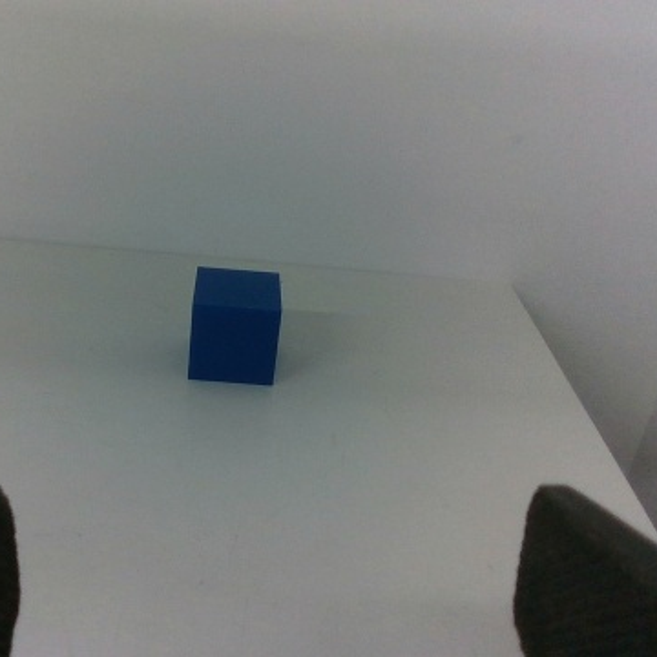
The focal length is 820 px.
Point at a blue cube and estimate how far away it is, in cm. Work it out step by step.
Pixel: (238, 294)
Edges: (231, 382), (239, 271)
Span in pixels = sqrt((239 - 231)**2 + (382 - 271)**2) = 111 px
Actual span ~ 6.8 cm
Distance from the camera = focal length * actual span / span in pixels = 820 * 6.8 / 111 = 50.2 cm
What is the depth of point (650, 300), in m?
0.651
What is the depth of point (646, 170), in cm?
60.3
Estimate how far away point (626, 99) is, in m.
0.580
